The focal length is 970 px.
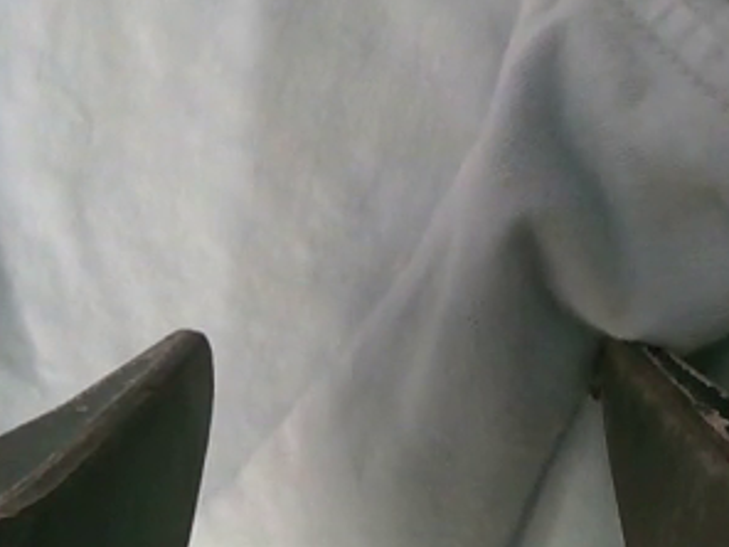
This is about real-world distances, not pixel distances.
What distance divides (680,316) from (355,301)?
0.057 m

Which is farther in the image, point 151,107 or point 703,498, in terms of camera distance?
point 151,107

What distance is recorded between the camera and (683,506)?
105 millimetres

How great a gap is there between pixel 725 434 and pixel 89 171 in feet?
0.442

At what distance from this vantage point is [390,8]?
0.154 meters

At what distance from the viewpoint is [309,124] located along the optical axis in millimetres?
163

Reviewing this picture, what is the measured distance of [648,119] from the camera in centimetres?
12.4

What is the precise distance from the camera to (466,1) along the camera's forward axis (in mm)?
147

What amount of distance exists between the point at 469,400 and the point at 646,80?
0.054 metres

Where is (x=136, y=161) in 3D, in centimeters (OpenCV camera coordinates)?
(-4.3, -2.1, 18.4)

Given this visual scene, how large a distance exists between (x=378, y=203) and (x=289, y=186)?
0.017m

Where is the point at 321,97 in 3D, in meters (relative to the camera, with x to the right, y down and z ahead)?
(-0.007, -0.030, 0.162)

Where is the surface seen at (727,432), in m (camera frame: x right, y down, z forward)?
(0.038, 0.016, 0.099)

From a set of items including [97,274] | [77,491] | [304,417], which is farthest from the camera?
[97,274]

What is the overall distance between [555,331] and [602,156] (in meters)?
0.027

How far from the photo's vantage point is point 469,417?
148mm

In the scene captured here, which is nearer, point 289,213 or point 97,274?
point 289,213

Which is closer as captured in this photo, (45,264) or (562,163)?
(562,163)

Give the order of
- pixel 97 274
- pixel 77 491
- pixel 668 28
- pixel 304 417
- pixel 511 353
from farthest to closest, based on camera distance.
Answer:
pixel 97 274 → pixel 304 417 → pixel 511 353 → pixel 668 28 → pixel 77 491

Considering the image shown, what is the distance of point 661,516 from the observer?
114 mm

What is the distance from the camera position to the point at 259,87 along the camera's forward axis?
0.167 metres

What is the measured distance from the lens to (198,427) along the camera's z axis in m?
0.140

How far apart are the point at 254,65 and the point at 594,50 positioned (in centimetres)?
6.3
